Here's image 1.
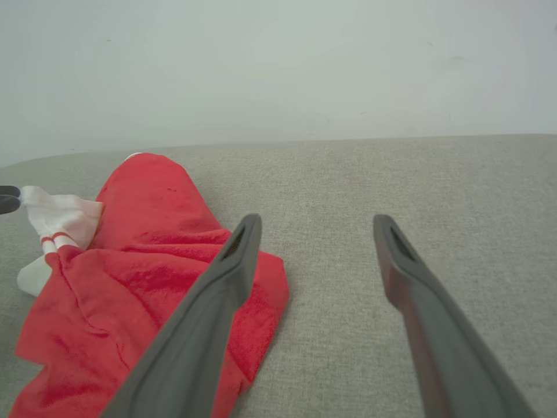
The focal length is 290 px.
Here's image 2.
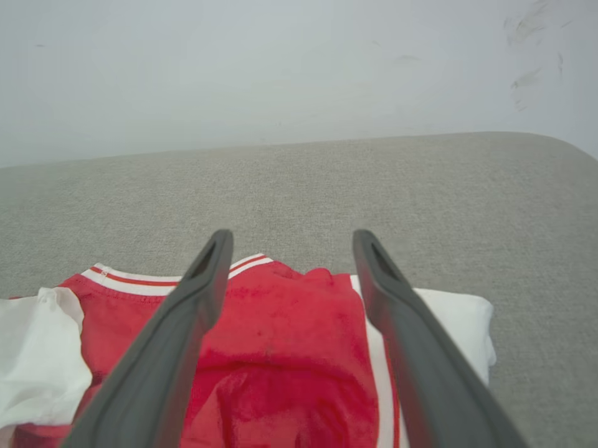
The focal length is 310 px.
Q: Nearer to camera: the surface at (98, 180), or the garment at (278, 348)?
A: the garment at (278, 348)
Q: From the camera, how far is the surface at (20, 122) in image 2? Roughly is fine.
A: 61 centimetres
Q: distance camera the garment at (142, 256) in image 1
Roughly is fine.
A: 20 centimetres
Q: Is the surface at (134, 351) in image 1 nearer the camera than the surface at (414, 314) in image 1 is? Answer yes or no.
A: no
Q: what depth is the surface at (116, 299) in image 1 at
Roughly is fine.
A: 17 centimetres
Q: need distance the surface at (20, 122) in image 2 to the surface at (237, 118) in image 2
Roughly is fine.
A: 48 centimetres
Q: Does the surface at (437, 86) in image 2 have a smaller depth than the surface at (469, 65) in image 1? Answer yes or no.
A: no
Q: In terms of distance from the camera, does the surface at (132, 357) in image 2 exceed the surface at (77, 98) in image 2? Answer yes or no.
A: no
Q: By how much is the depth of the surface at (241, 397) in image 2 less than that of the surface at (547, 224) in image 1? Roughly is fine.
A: 6 centimetres
